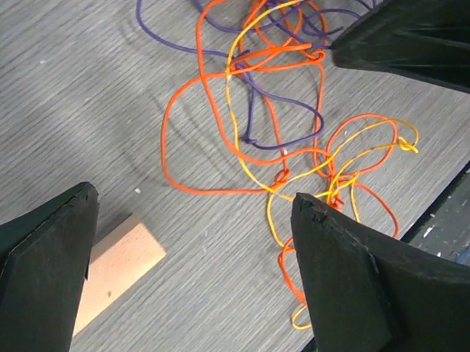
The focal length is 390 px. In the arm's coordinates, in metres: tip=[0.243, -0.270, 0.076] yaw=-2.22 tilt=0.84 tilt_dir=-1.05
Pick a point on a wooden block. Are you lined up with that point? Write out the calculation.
Wooden block: pixel (128, 252)
Where the gripper would land if lowered straight down: (146, 171)
Error right in the image ≈ -0.014 m
Error up in the image ≈ -0.038 m
Image right, in the arm's axes = (cos(yaw), sin(yaw)) = (cos(-2.22), sin(-2.22)) = (-0.605, -0.797)
Image up, in the arm's axes = (-sin(yaw), cos(yaw)) = (0.797, -0.605)
Move = error right × image right + error up × image up = -0.014 × (-0.605, -0.797) + (-0.038) × (0.797, -0.605) = (-0.022, 0.034) m
New position = tip + move = (0.243, -0.270) + (-0.022, 0.034) = (0.221, -0.236) m
Length of the move = √((-0.022)² + 0.034²) = 0.040 m
Lined up (within 0.02 m)? 0.040 ≥ 0.02, so no
